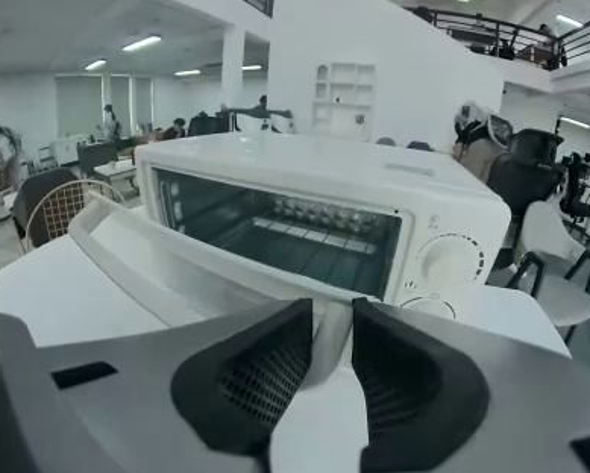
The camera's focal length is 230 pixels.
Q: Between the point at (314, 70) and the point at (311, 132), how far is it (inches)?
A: 40.9
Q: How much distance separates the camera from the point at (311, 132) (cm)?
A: 353.0
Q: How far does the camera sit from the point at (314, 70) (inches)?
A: 119.5
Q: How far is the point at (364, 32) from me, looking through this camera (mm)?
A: 2494
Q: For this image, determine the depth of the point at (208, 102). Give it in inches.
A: 246.8
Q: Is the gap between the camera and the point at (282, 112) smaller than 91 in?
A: no
